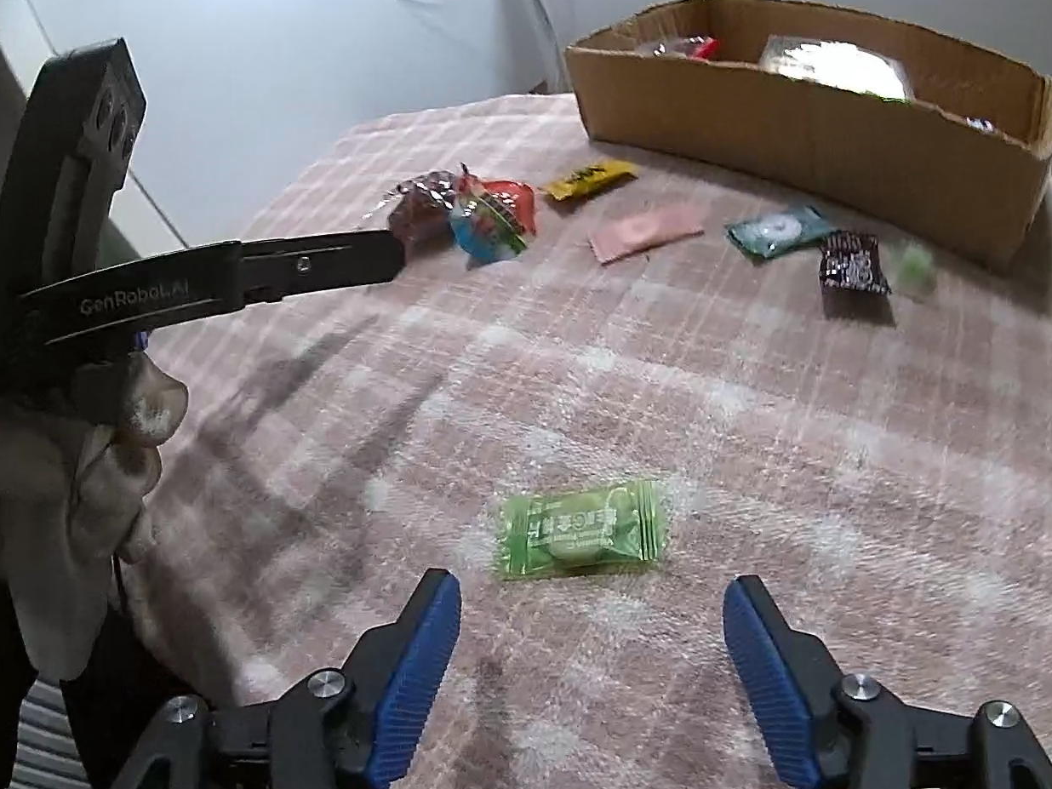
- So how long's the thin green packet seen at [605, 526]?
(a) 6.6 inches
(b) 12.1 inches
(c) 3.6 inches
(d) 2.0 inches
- (d) 2.0 inches
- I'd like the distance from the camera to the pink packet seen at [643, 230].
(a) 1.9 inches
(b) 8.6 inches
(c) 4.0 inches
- (b) 8.6 inches
